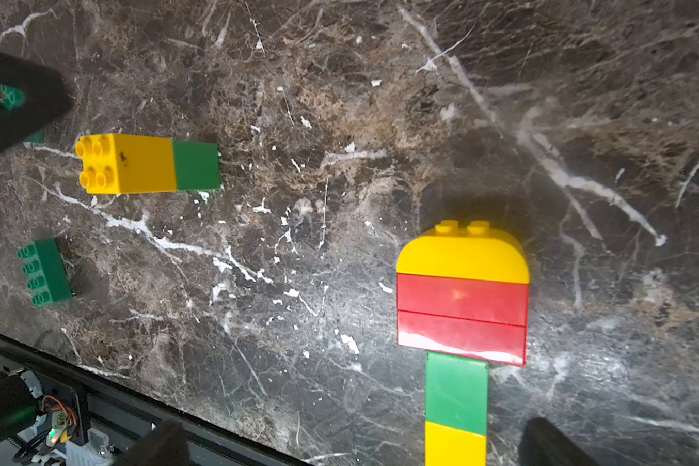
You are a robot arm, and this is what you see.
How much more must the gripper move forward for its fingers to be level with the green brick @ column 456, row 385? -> 69 mm from the fingertips.
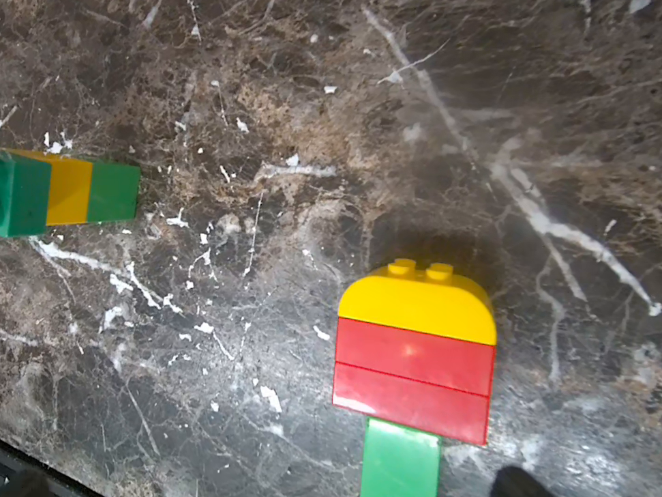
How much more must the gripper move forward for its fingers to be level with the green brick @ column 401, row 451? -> 74 mm from the fingertips.
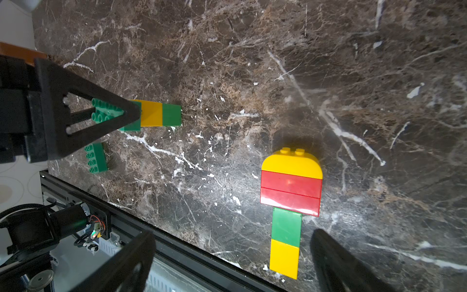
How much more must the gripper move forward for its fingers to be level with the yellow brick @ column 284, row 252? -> 57 mm from the fingertips.
